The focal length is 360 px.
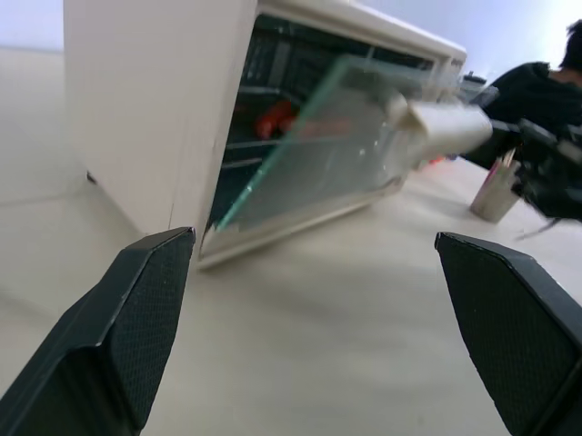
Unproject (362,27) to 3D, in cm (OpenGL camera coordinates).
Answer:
(4.3, 11.5, -21.4)

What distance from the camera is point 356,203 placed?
0.361 metres

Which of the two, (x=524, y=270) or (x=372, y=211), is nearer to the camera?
(x=524, y=270)

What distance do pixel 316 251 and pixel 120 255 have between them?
246 mm

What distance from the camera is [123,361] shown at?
6.1 centimetres

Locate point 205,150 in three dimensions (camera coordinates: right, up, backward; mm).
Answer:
(-43, 35, -180)

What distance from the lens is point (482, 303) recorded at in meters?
0.079

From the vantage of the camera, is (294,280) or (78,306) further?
(294,280)

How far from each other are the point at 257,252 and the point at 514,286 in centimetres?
23.0

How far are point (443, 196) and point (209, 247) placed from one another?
38.7cm

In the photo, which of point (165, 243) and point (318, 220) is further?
point (318, 220)

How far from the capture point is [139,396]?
66mm

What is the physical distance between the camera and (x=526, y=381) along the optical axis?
0.065 m

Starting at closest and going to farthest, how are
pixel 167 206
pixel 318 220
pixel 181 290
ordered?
pixel 181 290 → pixel 167 206 → pixel 318 220

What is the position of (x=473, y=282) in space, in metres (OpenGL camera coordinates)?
(0.043, -0.015, -0.083)

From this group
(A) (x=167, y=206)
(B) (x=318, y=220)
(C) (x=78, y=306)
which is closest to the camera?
(C) (x=78, y=306)

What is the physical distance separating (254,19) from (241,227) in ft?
0.424

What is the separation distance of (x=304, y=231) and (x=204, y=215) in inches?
5.69

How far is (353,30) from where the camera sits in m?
0.211

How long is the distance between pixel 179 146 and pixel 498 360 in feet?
0.563

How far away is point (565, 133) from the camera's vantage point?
0.257m

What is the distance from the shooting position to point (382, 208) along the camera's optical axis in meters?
0.425

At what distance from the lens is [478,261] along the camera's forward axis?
0.082 m
